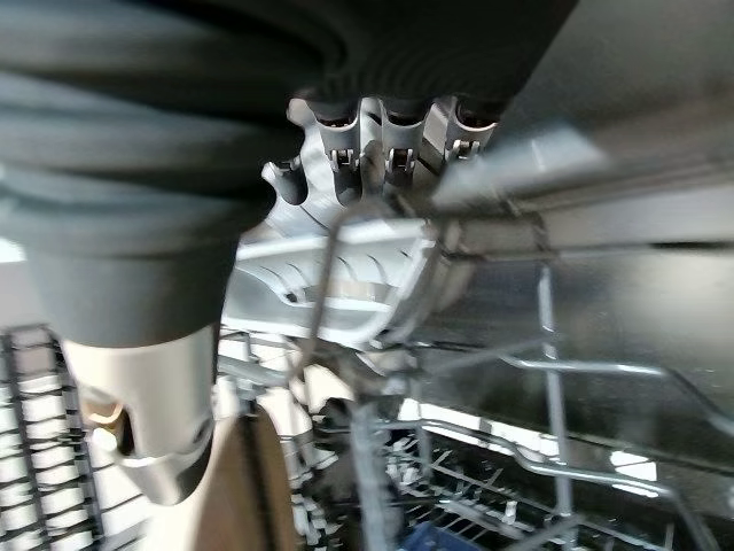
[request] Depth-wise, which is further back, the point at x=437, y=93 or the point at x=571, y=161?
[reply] the point at x=571, y=161
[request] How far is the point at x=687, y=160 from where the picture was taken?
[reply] about 5.0 in
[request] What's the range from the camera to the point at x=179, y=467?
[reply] about 3.2 in
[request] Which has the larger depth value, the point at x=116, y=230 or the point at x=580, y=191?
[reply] the point at x=580, y=191
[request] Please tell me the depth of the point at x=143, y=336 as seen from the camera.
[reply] about 2.4 in
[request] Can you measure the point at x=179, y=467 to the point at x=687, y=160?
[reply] about 7.3 in
